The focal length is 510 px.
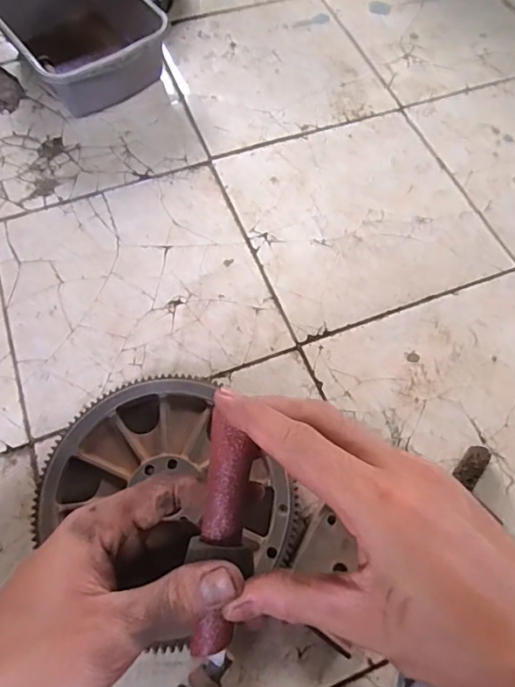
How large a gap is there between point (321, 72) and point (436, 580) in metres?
1.065

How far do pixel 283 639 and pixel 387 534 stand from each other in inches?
20.41

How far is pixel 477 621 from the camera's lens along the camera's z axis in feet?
0.579

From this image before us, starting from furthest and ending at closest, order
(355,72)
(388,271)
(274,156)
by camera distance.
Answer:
(355,72) > (274,156) > (388,271)

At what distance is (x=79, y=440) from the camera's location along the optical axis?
665 millimetres

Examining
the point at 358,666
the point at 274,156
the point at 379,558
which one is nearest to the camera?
the point at 379,558

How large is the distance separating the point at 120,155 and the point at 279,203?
1.035 ft

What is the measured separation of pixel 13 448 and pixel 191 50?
0.856 metres

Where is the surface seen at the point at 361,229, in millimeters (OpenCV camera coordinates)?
(179, -197, 881)

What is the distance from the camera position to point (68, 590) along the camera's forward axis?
0.209 metres

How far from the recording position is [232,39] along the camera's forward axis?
41.86 inches

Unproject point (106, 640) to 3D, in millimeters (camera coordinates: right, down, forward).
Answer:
(-57, 111, 196)

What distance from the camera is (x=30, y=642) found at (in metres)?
0.198

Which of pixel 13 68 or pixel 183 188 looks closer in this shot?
pixel 183 188

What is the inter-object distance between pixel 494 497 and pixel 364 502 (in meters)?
0.600

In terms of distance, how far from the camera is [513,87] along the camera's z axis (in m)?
1.047

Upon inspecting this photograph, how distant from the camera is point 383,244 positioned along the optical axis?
2.854 feet

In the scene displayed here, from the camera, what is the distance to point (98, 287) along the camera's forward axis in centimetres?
82.2

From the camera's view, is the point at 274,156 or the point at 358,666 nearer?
the point at 358,666

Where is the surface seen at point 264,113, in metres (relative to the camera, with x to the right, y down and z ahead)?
(0.012, -0.445, 0.981)

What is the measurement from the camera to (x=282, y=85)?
101.5cm

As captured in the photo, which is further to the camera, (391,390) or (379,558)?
(391,390)

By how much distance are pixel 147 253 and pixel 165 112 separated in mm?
318
